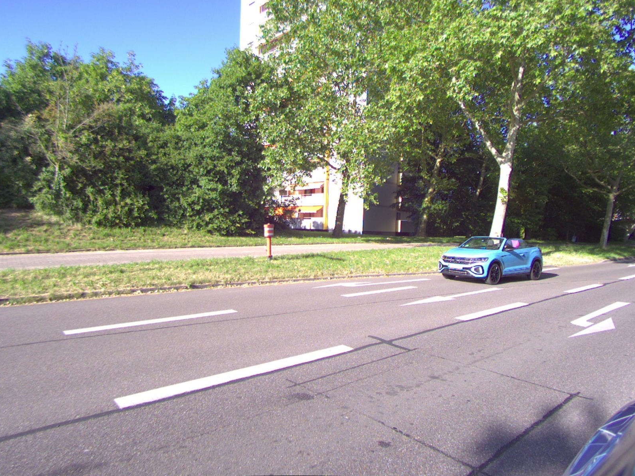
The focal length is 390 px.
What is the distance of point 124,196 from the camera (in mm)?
18321

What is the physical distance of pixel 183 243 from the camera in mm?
17181

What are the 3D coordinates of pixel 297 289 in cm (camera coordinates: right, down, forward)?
(-54, 129, 1021)

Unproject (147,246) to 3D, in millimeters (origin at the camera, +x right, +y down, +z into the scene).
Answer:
(-7057, 361, 15944)

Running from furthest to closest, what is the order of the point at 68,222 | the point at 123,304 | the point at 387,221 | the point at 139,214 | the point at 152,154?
the point at 387,221, the point at 152,154, the point at 139,214, the point at 68,222, the point at 123,304

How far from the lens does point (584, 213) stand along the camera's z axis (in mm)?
47881

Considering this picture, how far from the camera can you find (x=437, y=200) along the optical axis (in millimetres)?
39117

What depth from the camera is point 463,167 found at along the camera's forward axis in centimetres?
3795

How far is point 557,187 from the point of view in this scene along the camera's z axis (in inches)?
1861

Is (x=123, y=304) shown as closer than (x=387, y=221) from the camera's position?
Yes

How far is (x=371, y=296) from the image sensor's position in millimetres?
9459

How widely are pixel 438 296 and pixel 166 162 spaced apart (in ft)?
50.3

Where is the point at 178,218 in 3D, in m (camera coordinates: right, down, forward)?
(-7.00, -0.95, 19.44)

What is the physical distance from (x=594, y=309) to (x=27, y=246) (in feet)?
55.5

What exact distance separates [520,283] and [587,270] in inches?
272

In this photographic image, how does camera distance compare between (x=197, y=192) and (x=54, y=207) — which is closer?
(x=54, y=207)

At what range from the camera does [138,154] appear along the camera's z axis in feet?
63.0

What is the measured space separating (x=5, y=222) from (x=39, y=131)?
4.85 m

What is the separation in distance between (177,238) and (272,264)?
23.5 feet

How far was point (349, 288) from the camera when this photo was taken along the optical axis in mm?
10577

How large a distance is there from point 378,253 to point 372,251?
0.62m

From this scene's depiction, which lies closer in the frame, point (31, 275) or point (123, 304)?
point (123, 304)

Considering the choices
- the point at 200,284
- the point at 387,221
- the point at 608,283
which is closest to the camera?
the point at 200,284
